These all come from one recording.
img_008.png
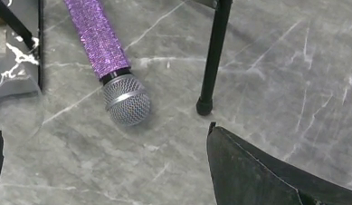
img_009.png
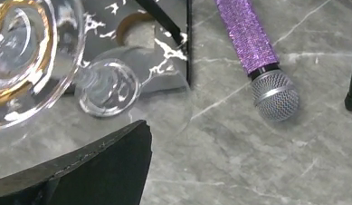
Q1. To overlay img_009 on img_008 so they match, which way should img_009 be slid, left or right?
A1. left

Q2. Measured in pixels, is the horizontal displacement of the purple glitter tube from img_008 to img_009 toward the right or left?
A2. right

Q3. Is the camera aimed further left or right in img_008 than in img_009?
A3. right

